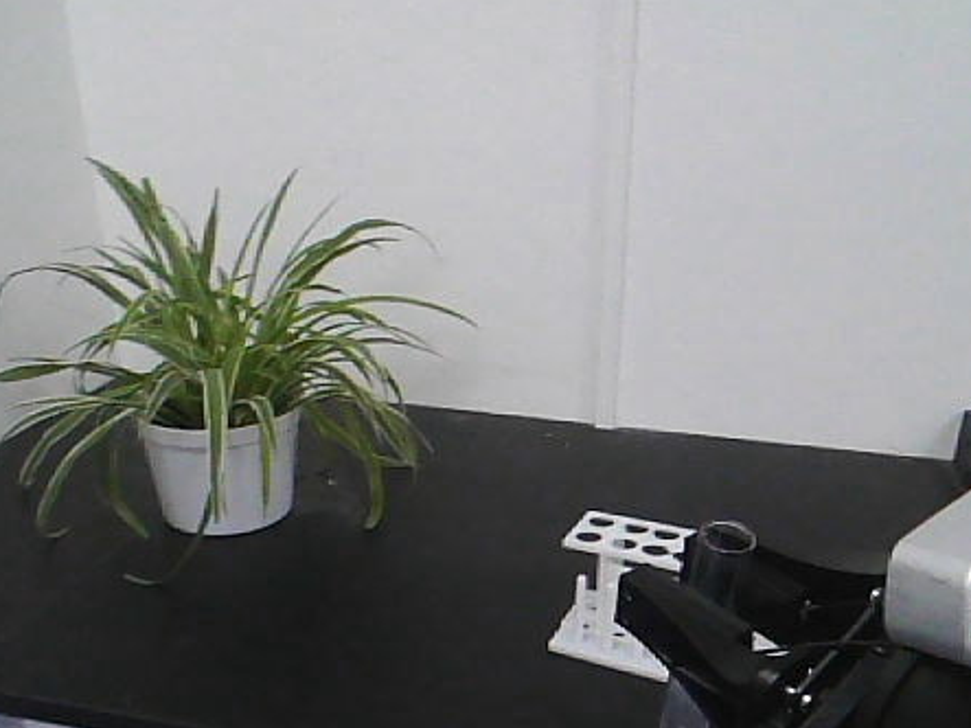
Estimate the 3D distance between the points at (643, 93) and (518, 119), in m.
0.148
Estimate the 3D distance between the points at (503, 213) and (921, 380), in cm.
54.4
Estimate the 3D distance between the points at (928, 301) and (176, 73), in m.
0.965
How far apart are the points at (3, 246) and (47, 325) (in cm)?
13.2
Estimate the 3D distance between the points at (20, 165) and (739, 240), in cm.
93.3
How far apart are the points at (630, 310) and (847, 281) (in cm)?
25.6
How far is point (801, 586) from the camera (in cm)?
34.8
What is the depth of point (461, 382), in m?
1.434
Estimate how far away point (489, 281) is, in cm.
137.1
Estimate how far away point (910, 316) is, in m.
1.275
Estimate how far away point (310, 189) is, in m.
1.380
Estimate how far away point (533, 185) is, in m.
1.306
